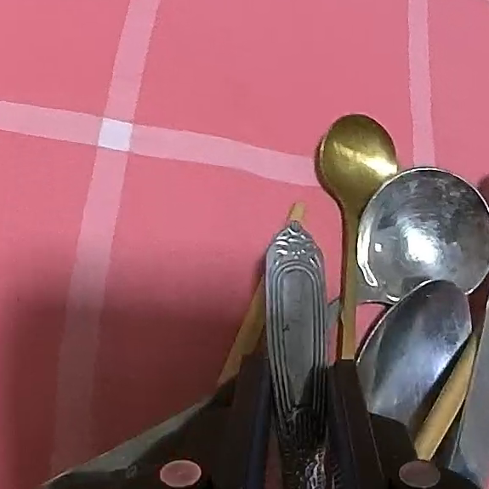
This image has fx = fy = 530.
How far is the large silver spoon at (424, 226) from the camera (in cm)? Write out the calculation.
Real span ≈ 3.5 cm
Edge pixels: (422, 168), (427, 282)
Span in pixels = sqrt((427 - 422)^2 + (282 - 168)^2) = 114 px
Depth = focal length * real span / span in pixels = 530 * 3.5 / 114 = 16.3 cm
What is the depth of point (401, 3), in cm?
19.0
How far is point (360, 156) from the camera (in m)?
0.16
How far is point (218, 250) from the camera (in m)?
0.14
